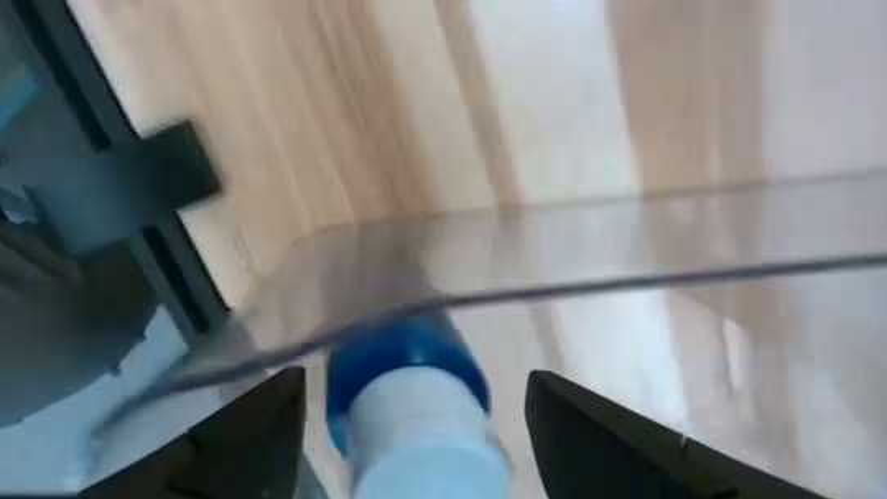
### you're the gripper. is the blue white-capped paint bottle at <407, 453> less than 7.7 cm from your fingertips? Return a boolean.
true

